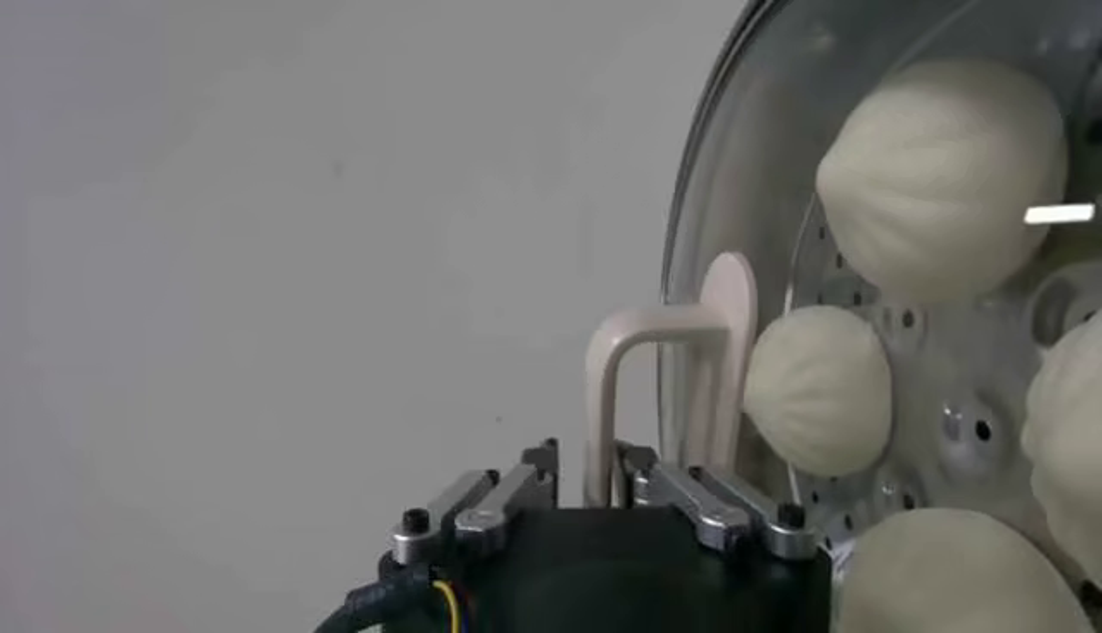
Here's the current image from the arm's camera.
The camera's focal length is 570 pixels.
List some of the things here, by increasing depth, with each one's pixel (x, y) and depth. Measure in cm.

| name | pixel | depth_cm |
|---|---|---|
| white steamed bun | [927, 188] | 16.6 |
| white steamed bun | [937, 570] | 17.3 |
| metal steamer pot | [787, 76] | 23.5 |
| white steamed bun | [818, 379] | 24.1 |

